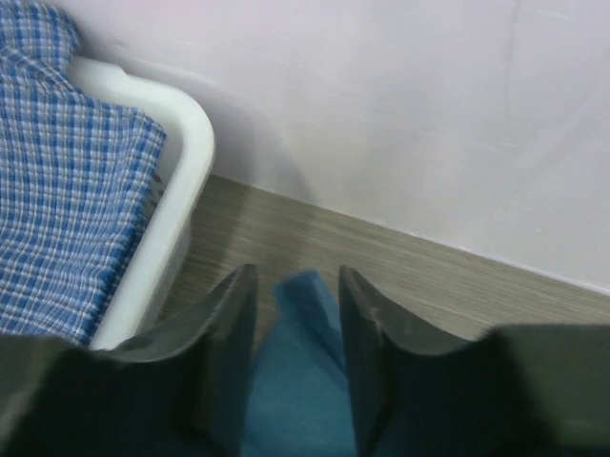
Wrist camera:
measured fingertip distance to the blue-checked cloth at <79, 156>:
4.2 inches
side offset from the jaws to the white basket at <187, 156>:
1.9 inches to the left
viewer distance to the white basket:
6.5 inches
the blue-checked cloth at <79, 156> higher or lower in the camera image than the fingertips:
higher
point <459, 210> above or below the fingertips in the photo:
above
